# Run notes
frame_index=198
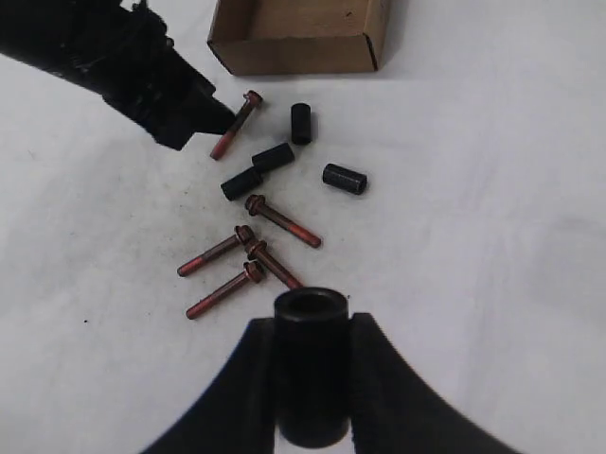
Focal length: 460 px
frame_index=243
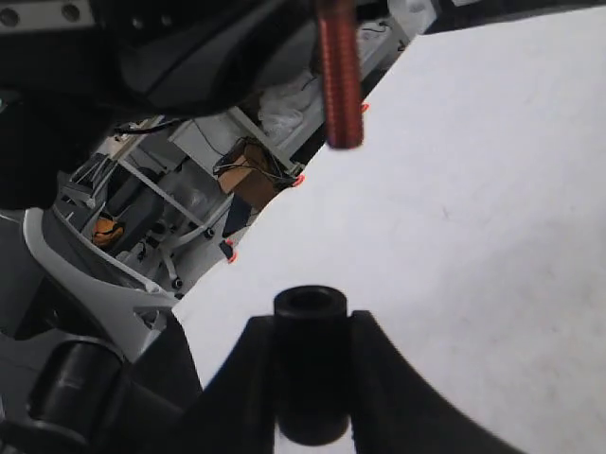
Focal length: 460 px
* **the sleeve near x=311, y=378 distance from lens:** 104mm
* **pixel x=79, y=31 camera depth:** 149mm
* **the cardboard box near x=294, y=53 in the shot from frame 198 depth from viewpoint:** 408mm
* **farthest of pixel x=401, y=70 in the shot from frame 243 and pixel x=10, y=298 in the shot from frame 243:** pixel x=10, y=298 in the shot from frame 243
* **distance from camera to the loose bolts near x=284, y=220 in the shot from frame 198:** 382mm
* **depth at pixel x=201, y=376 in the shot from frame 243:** 537mm
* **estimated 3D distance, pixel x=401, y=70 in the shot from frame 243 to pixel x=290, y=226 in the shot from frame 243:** 316mm
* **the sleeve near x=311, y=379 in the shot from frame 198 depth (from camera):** 102mm
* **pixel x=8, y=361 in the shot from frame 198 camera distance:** 427mm
